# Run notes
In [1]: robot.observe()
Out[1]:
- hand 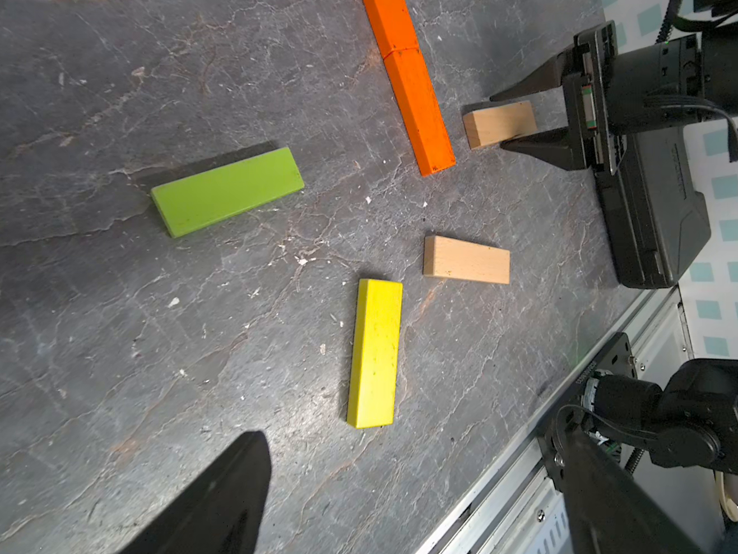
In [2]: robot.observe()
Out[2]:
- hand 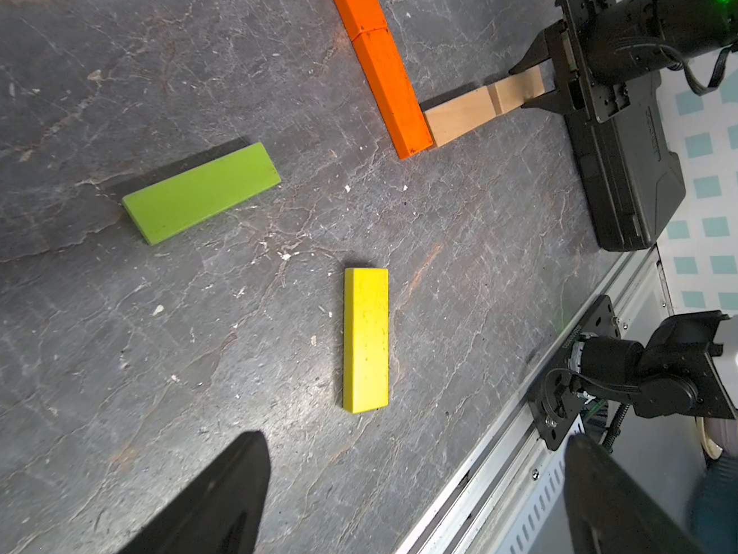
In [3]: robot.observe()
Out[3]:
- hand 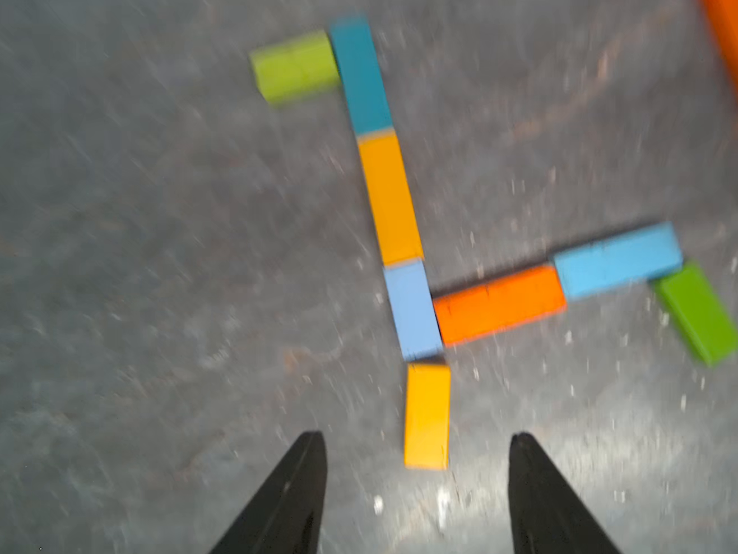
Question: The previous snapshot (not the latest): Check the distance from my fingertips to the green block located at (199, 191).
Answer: My estimate: 170 millimetres.

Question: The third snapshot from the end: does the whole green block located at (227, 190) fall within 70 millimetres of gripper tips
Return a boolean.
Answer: False

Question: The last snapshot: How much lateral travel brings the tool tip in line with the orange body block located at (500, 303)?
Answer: Looks like 61 millimetres to the right.

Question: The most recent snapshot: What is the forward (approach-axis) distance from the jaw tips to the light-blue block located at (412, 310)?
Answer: The light-blue block located at (412, 310) is 151 millimetres ahead.

